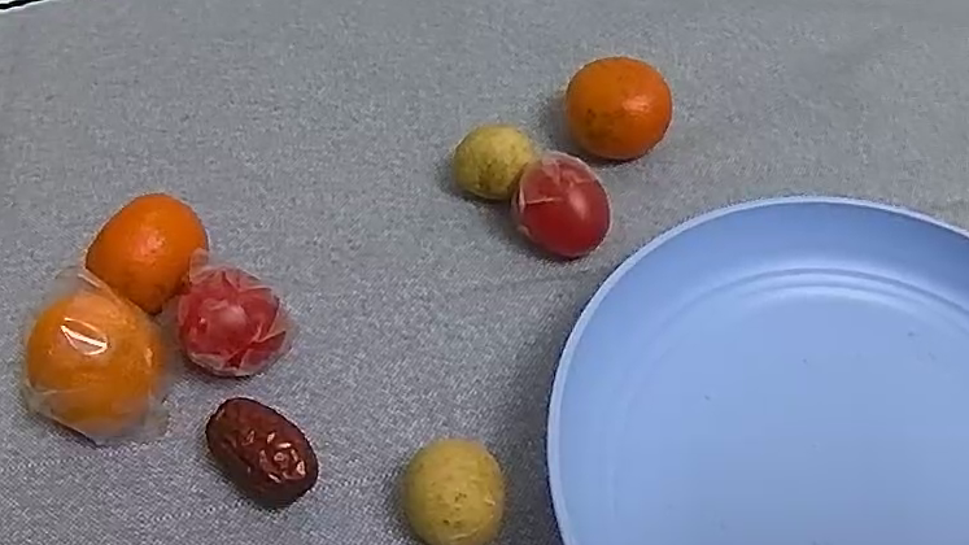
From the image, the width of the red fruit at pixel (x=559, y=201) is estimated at 3.3 cm.
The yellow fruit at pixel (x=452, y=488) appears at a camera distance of 23.5 cm.
